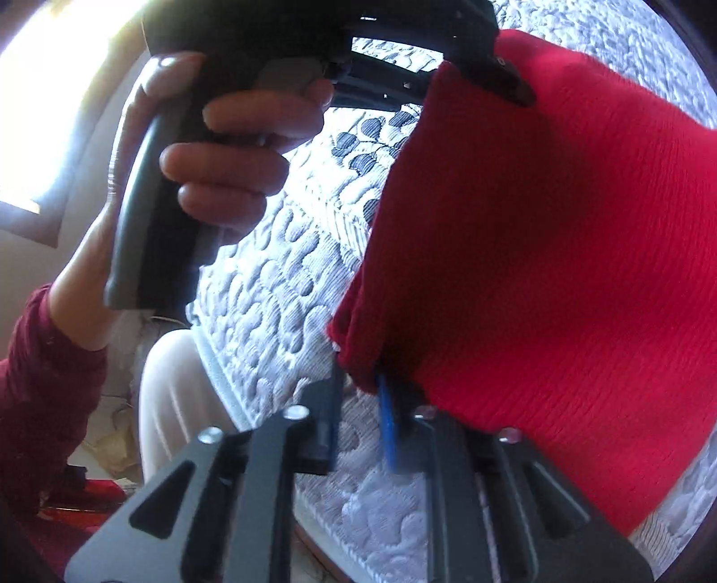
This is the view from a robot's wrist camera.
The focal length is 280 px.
From the lens, point x=259, y=236 is about 206 mm away.
Measured in 3D, the distance from point x=447, y=319 to point x=397, y=505 is 112 mm.
Relative to the camera, point x=342, y=243 sits at a depth of 166 mm.
From the look of it, point x=541, y=190 is 98 mm from the camera.
The camera sees point x=397, y=505 at a depth of 123 mm.
From point x=524, y=241 to point x=541, y=190 it is 27 mm.
Between point x=152, y=218 and point x=447, y=319, the one lying at greater depth is point x=447, y=319.
